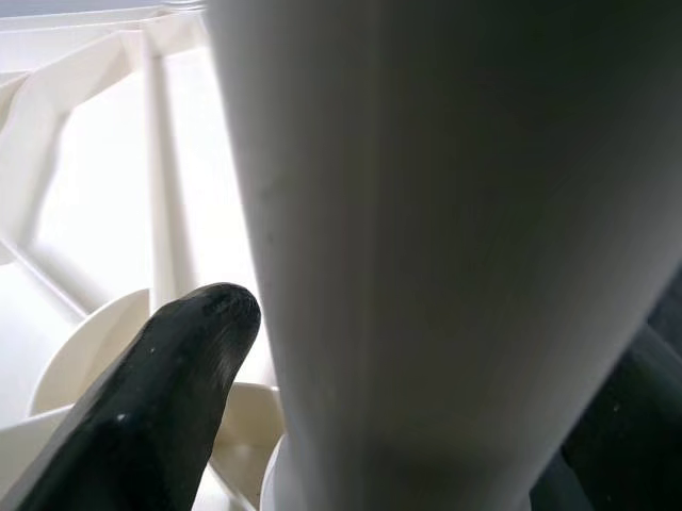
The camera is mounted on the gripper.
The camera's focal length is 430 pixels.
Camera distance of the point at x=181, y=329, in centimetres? 7.4
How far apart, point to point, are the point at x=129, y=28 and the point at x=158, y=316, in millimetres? 448
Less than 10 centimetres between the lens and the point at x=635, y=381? Yes
